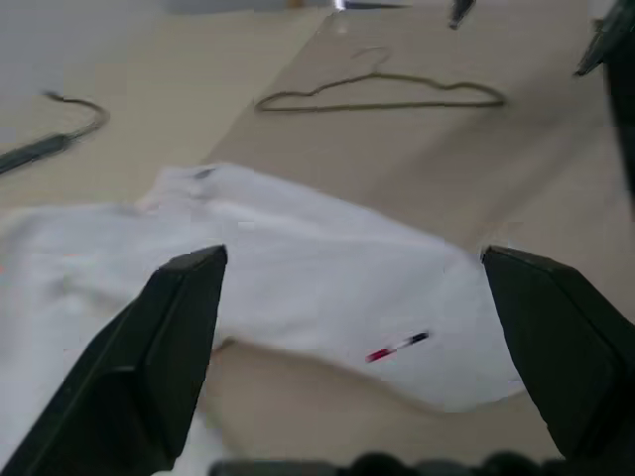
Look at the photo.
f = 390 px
What's the distance from my viewpoint to the surface at (336, 111)? Answer in a sentence.
=> From the lens, the surface at (336, 111) is about 46.1 centimetres away.
Order the surface at (269, 220) and the surface at (341, 309) by distance to the camera: which is closest? Answer in a sentence.
=> Of the surface at (269, 220) and the surface at (341, 309), nearest the camera position is the surface at (341, 309).
Which of these two is further from the camera: the surface at (272, 215), the surface at (317, 285)? Answer in a sentence.
=> In this photo, of the surface at (272, 215) and the surface at (317, 285), the more distant one is the surface at (272, 215).
